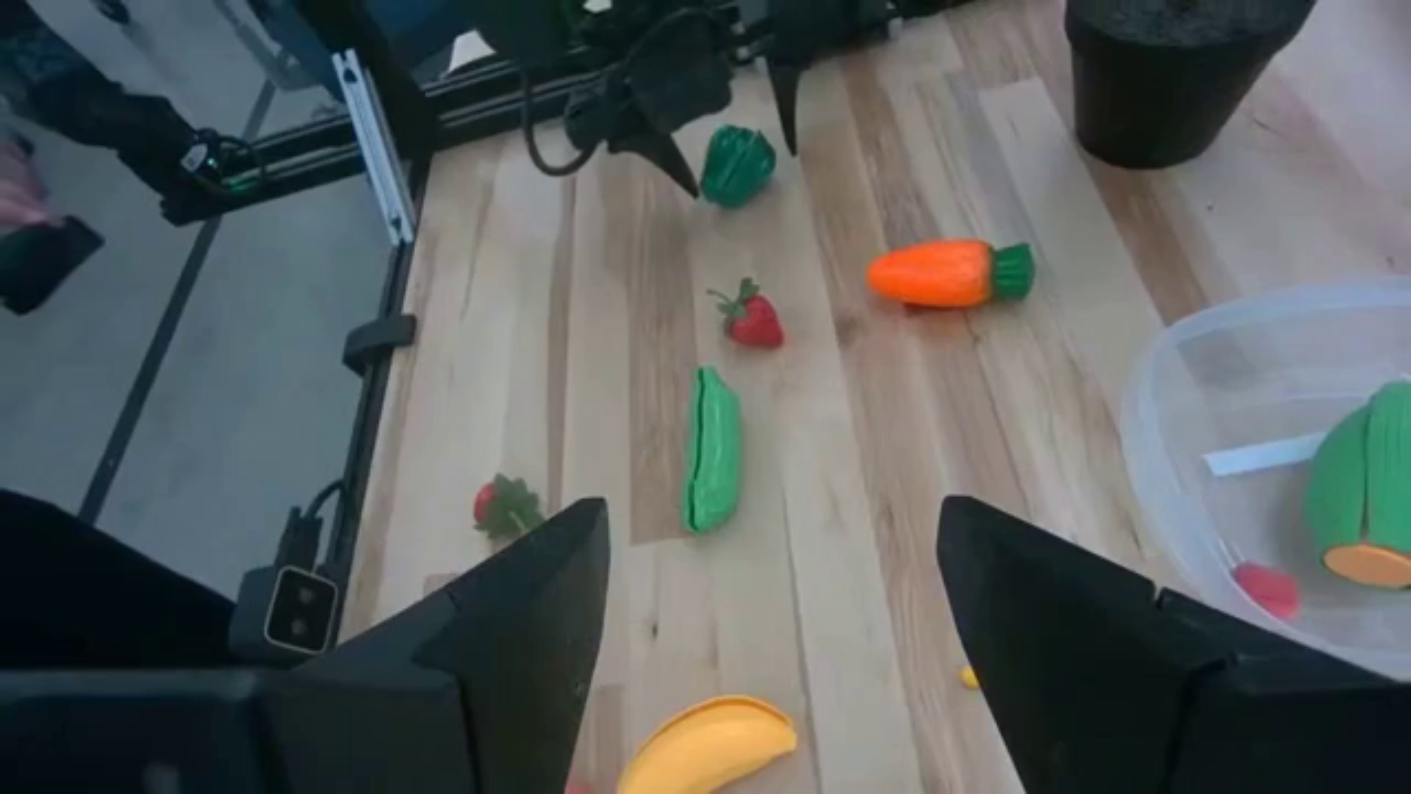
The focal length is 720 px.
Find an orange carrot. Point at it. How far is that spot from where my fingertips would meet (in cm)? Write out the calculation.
Where the fingertips would meet: at (777, 524), depth ≈ 10.9 cm
Orange carrot: at (949, 274), depth ≈ 40.5 cm
Ahead = object depth − fingertip depth = 40.5 − 10.9 = 29.6 cm
Right of the fingertips ≈ 12.6 cm
Down from the fingertips ≈ -9.1 cm
Total distance = √(ahead² + right² + down²) = √(29.6² + 12.6² + (-9.1)²) = 33.4 cm
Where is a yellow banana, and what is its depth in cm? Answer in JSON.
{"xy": [733, 731], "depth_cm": 31.8}
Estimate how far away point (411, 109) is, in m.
0.615
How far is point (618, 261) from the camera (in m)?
0.521
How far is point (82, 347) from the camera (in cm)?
207.4
